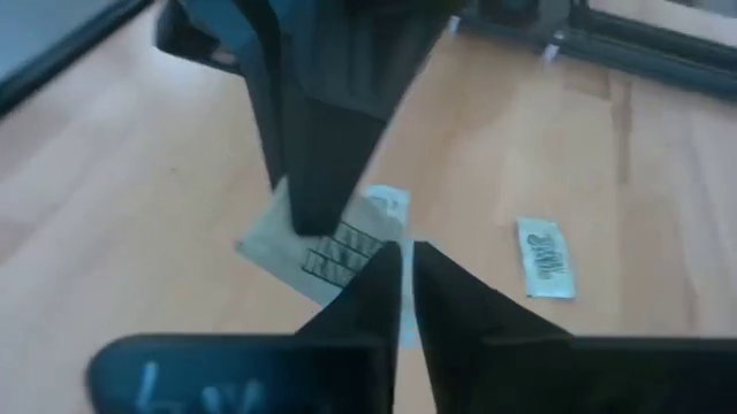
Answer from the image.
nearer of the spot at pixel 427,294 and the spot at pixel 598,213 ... the spot at pixel 427,294
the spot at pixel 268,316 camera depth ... 22.6 cm
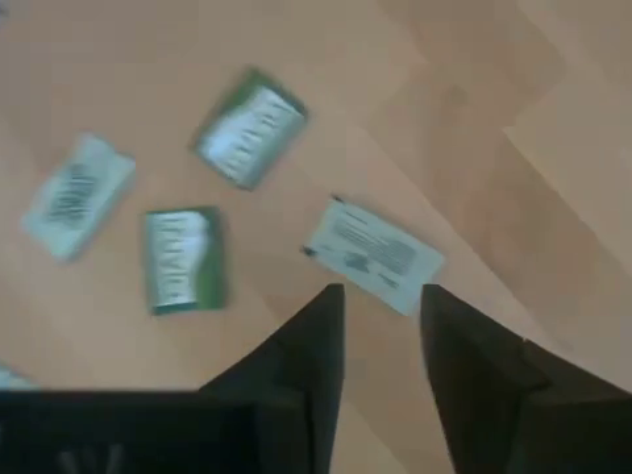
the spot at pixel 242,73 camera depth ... 22.1 cm
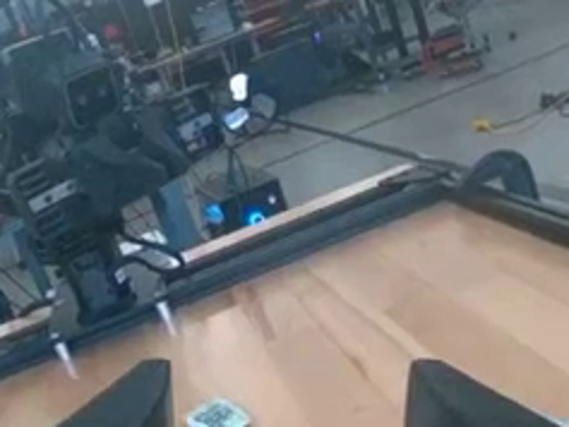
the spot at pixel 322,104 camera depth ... 469.2 cm
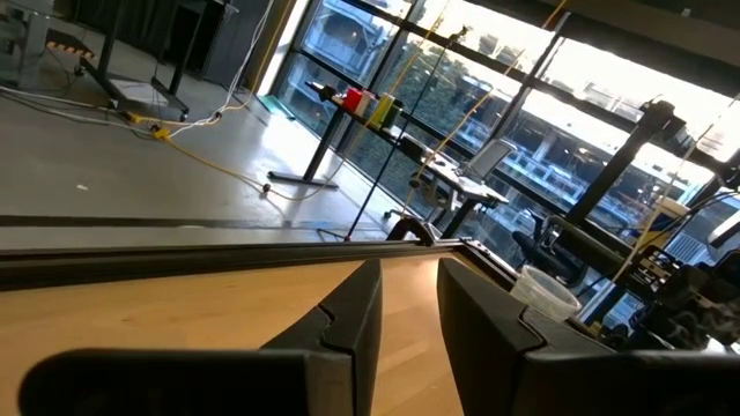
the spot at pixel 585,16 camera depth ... 293.7 cm
